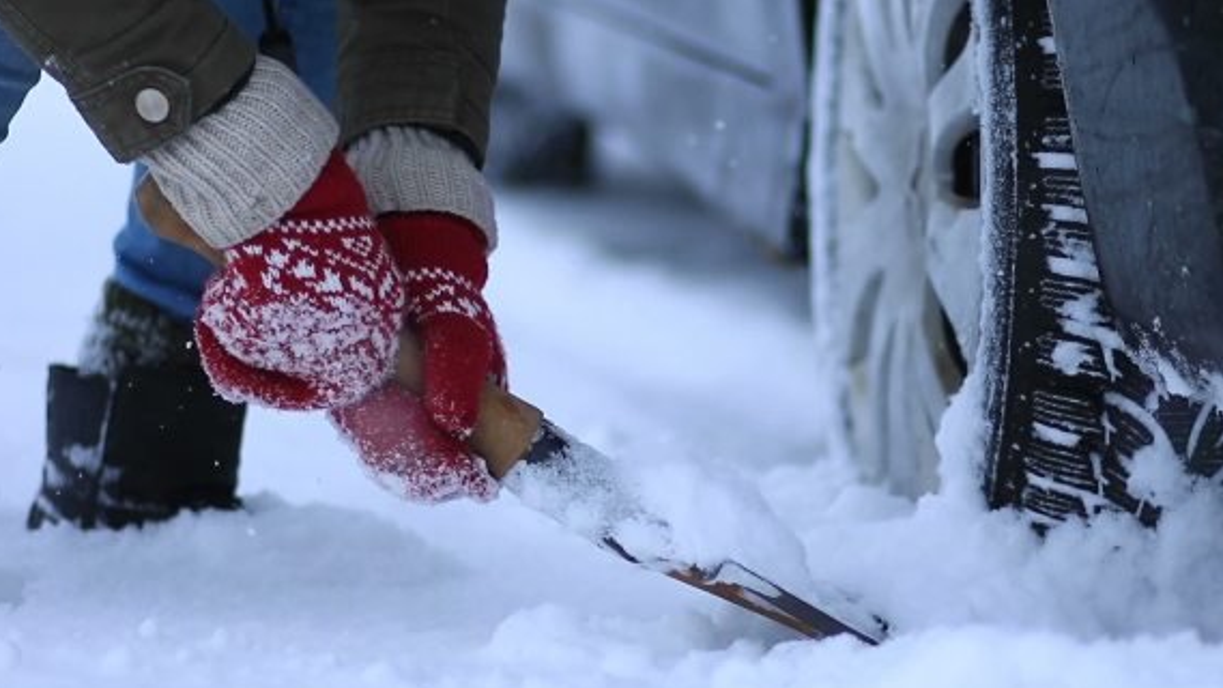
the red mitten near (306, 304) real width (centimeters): 12
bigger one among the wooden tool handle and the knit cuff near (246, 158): wooden tool handle
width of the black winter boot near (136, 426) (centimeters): 12
